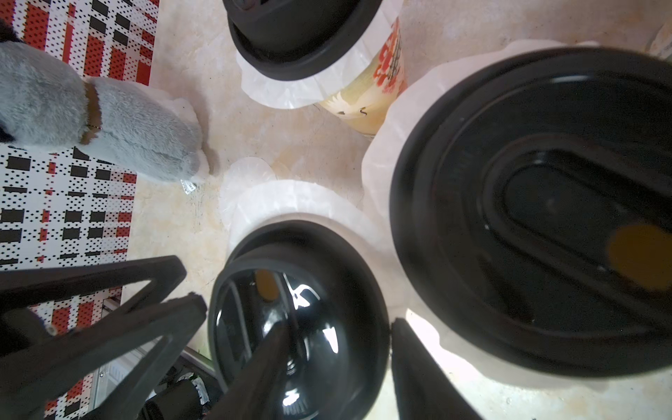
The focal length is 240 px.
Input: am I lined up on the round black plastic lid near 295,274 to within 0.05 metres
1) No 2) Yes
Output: 2
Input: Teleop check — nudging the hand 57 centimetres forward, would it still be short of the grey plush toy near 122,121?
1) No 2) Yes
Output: 1
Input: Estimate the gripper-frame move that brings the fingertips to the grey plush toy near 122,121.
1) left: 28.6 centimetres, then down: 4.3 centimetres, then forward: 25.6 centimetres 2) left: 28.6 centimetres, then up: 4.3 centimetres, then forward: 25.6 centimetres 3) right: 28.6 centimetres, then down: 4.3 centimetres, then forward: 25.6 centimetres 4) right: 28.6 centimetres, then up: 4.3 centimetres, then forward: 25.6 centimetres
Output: 2
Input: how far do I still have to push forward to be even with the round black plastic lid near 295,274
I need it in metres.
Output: 0.007 metres.
